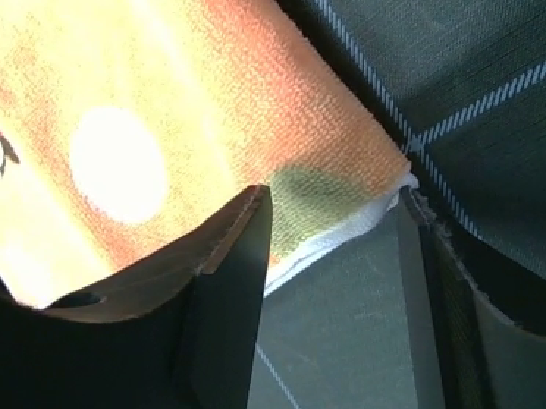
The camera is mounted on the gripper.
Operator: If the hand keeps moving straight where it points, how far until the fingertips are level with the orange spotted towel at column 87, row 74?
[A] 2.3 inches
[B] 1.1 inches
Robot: [A]
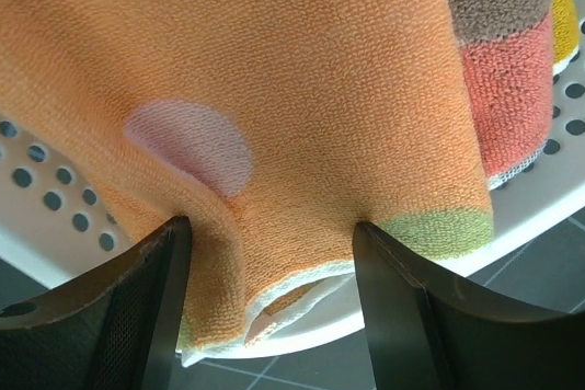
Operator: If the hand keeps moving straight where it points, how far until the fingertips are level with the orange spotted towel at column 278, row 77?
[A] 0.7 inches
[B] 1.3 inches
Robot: [A]
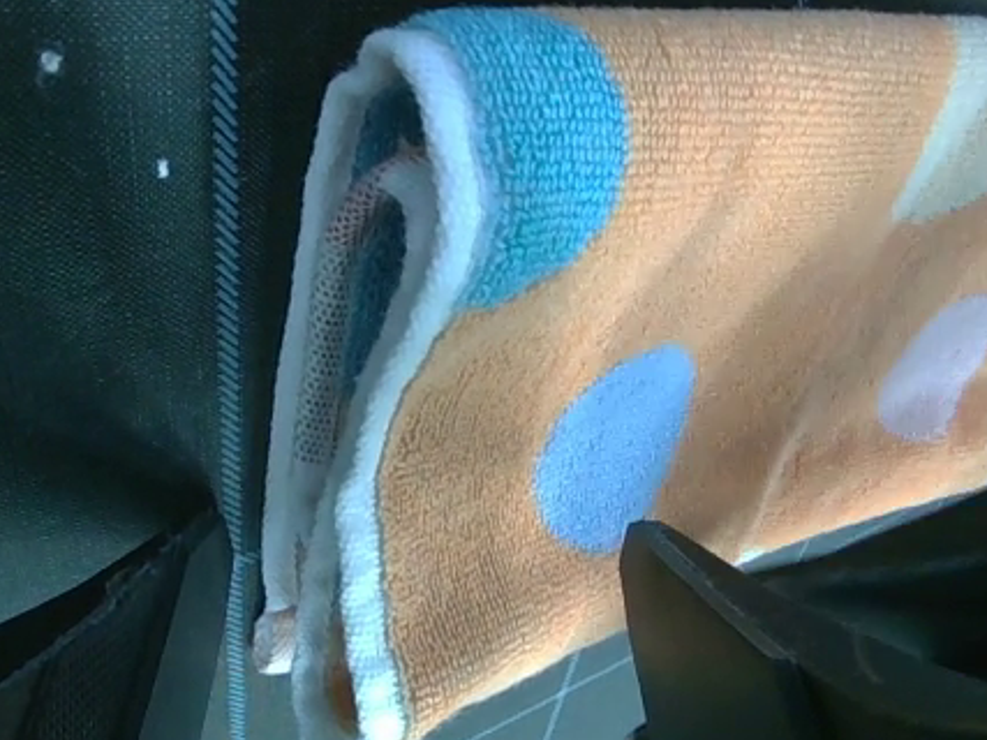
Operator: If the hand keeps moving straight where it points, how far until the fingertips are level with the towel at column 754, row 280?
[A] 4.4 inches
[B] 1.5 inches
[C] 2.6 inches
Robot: [B]
